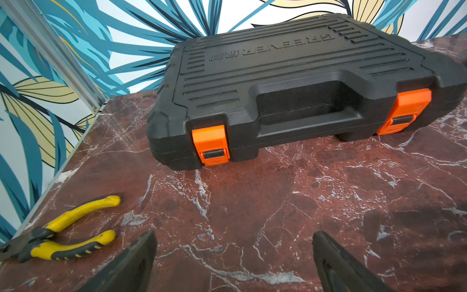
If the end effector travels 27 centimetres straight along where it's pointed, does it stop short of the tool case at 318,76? No.
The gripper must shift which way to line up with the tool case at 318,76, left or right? right
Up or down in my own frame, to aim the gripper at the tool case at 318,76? Up.
